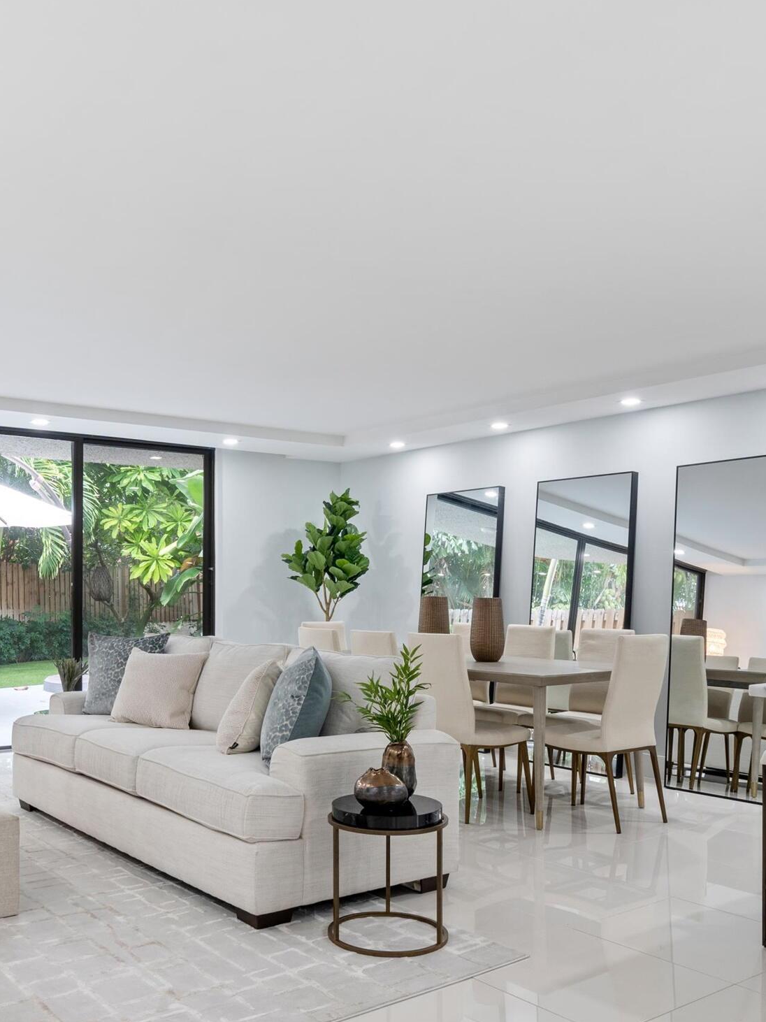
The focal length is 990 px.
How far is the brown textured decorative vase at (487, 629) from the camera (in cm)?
568.0
